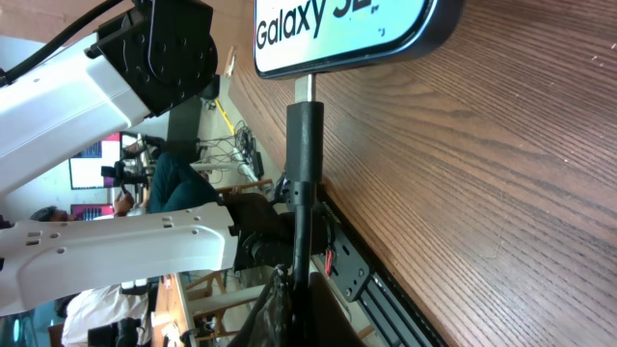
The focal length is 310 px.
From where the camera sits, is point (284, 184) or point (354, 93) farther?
point (284, 184)

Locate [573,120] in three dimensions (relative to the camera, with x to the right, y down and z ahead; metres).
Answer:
(0.199, -0.038, 0.230)

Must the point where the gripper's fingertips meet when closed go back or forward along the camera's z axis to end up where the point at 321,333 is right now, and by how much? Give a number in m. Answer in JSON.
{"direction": "back", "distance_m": 0.035}

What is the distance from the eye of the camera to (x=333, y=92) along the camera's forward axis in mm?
477

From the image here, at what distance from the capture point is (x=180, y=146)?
376.1 cm

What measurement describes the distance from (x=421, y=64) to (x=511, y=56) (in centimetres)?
9.2

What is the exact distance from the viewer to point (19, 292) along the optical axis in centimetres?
24.9

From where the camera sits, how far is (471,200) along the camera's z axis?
11.61 inches

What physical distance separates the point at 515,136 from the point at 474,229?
0.092m

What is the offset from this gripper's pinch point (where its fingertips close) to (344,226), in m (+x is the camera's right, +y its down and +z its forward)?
(0.053, 0.040, 0.331)

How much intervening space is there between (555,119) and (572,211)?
0.071 meters

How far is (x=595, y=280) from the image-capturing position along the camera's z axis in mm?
221

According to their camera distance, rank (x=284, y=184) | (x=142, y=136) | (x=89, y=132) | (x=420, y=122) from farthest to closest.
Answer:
(x=142, y=136) → (x=284, y=184) → (x=420, y=122) → (x=89, y=132)

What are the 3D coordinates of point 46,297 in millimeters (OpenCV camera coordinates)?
(-221, 107, 264)

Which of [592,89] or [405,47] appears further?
[592,89]

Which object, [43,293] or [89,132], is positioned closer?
[89,132]

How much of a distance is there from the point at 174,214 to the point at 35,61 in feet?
0.602

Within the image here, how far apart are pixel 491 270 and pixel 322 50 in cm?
28.9

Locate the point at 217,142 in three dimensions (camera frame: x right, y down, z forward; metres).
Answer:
(-0.995, -0.339, 3.524)

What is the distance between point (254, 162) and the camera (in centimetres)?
284.3

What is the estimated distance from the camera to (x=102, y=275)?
28.3cm

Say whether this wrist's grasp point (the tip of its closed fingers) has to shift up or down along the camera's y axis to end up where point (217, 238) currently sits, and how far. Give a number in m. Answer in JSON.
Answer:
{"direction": "down", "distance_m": 0.035}

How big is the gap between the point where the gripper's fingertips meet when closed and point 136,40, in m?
0.187

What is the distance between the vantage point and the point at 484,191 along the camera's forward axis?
28.5 centimetres

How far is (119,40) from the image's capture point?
0.190 meters

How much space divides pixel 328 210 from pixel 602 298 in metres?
0.289

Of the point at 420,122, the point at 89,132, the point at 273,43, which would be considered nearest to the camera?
the point at 273,43
